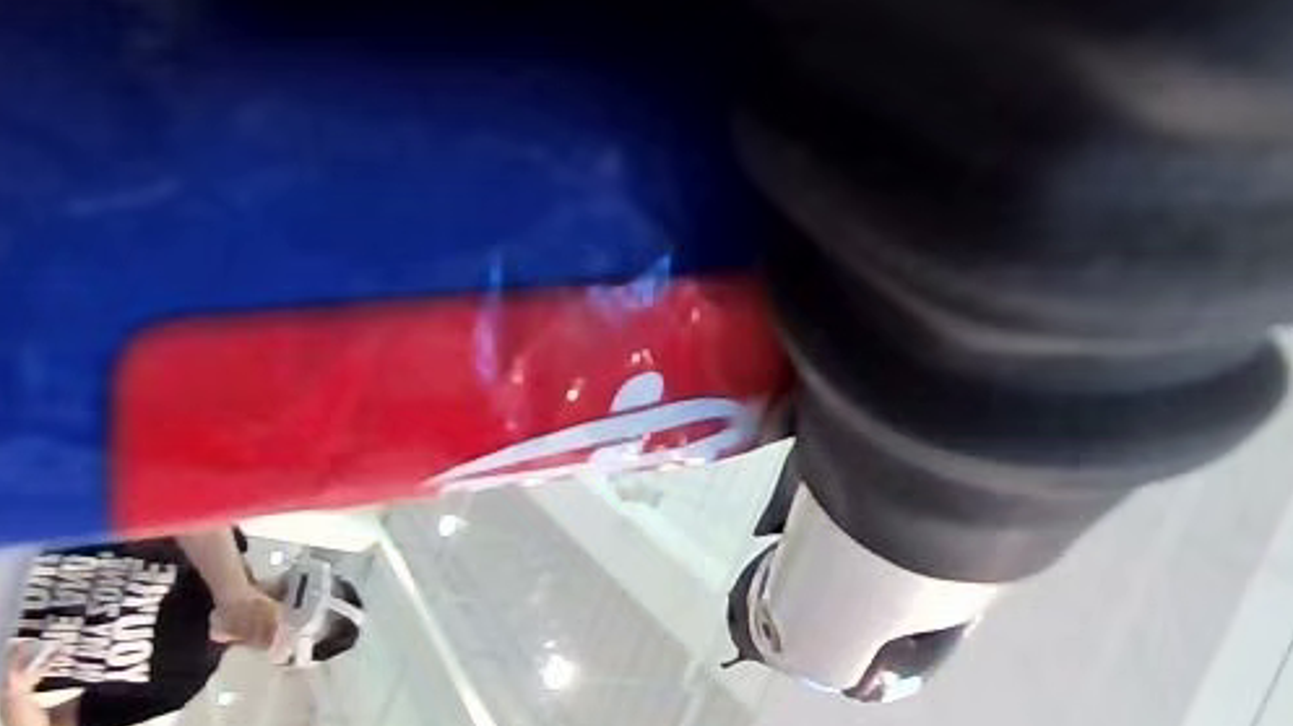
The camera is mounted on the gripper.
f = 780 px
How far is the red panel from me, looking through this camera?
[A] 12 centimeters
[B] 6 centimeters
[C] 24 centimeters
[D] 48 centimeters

[B] 6 centimeters

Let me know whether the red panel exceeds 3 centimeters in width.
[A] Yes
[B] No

[B] No

